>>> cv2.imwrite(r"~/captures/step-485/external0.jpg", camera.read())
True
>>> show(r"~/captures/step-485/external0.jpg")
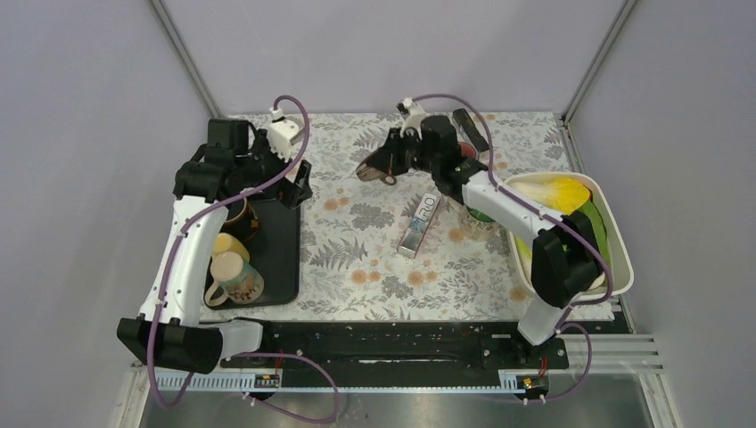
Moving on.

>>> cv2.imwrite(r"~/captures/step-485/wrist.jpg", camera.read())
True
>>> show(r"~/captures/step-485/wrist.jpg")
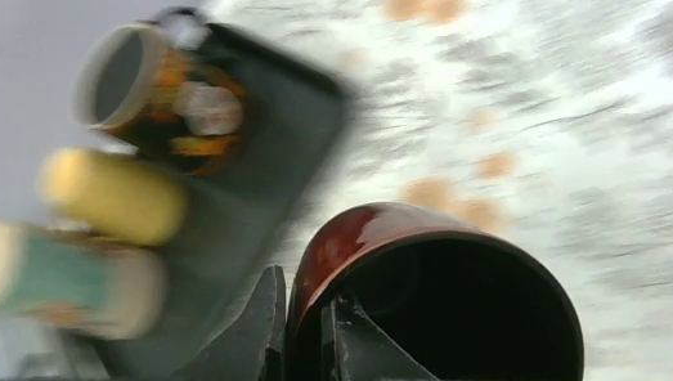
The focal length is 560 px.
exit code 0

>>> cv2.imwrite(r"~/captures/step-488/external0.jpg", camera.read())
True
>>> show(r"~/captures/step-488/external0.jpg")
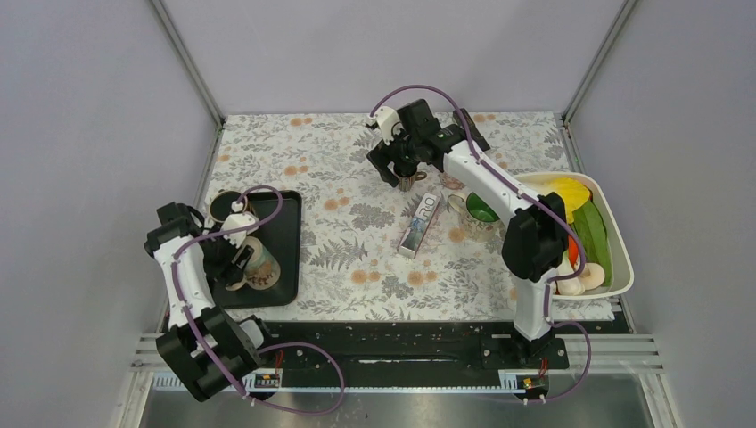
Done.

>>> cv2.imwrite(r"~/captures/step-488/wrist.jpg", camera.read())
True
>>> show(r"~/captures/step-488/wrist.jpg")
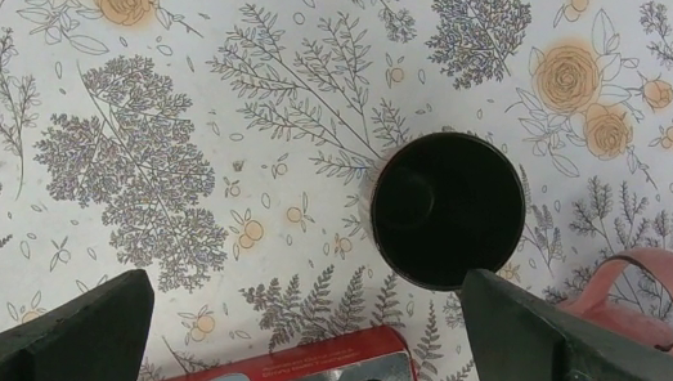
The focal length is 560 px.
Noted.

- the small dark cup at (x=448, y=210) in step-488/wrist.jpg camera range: 29.8 cm.
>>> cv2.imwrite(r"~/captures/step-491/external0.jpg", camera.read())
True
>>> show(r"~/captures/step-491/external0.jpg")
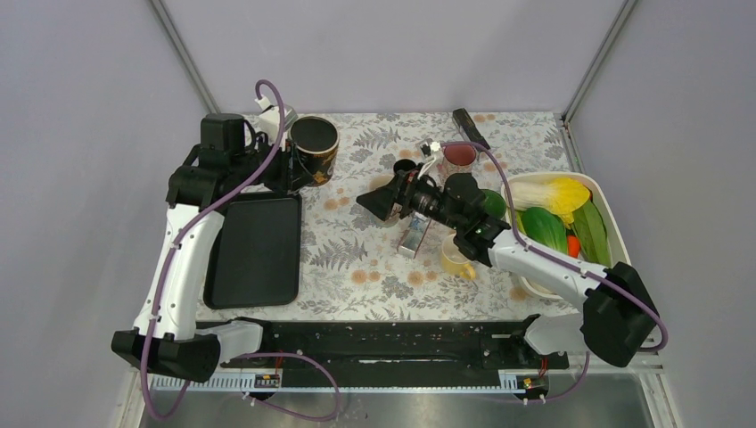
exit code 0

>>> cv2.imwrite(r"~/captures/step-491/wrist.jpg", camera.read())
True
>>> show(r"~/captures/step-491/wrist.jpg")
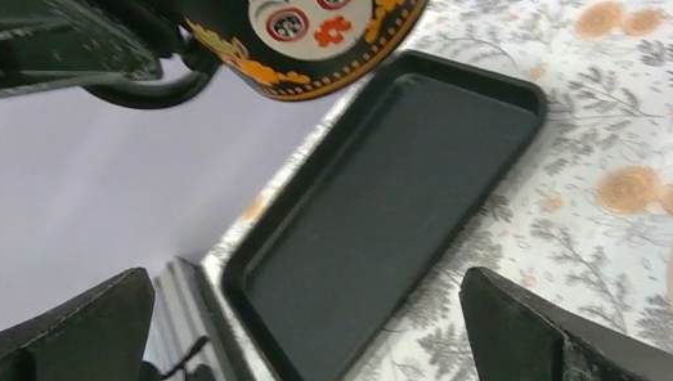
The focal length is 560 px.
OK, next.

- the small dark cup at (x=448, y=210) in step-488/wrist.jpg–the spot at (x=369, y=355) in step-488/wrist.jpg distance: 8.7 cm.
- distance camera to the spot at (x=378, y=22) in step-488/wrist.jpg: 31.3 cm.
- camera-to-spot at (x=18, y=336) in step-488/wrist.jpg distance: 9.4 cm.
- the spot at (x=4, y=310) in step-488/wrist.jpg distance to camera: 29.4 cm.
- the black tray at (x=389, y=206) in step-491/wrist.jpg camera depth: 54.8 cm.
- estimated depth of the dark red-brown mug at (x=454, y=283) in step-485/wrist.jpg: 16.5 cm.
